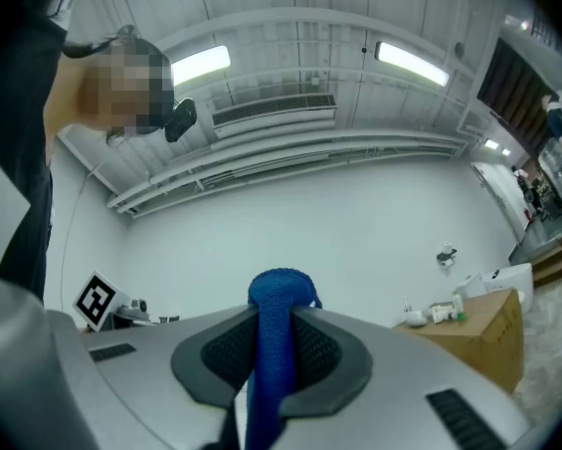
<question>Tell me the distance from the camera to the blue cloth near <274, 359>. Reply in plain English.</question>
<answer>I'd estimate 0.07 meters.</answer>
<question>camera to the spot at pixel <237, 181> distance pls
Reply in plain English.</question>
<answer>The depth is 1.84 meters.</answer>
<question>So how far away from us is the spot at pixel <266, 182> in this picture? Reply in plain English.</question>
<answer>The depth is 1.90 meters.</answer>
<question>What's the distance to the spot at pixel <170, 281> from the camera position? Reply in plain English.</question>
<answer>That's 1.35 meters.</answer>
